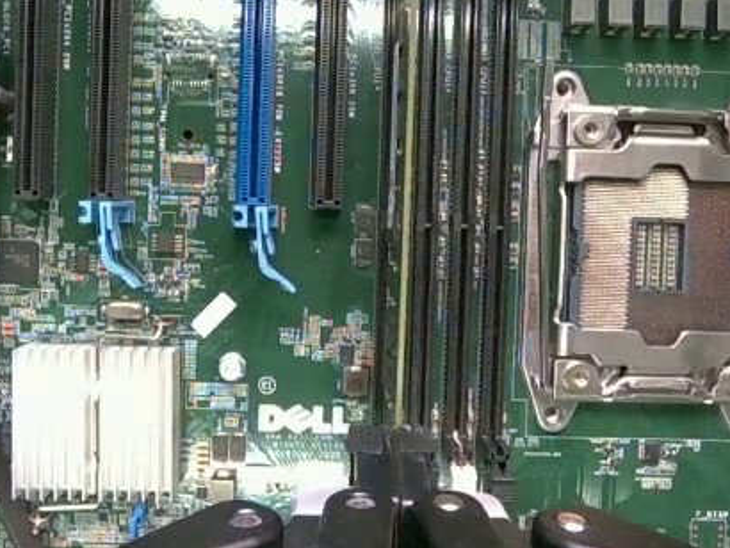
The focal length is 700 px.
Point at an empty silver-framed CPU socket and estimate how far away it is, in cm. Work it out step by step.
Pixel: (659, 251)
Opposite edges: (655, 402), (658, 108)
Size in the image = sqrt((658 - 655)**2 + (402 - 108)**2) = 294 px
Real size ~ 8.3 cm
Depth = focal length * real size / size in the image = 700 * 8.3 / 294 = 19.8 cm
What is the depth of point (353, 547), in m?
0.10
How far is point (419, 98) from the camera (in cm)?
19.9
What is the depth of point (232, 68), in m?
0.20
